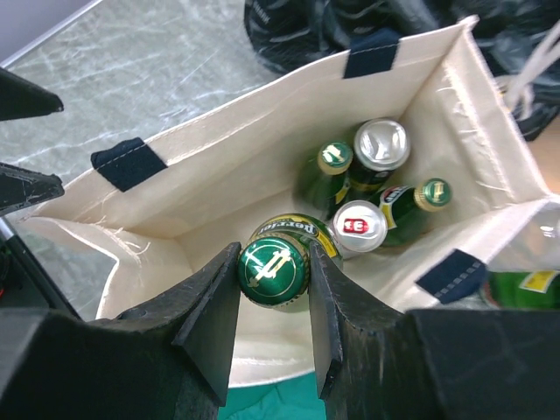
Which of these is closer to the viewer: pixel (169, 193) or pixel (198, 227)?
pixel (169, 193)
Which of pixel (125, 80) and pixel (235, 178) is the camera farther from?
pixel (125, 80)
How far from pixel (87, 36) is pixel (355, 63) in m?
0.485 m
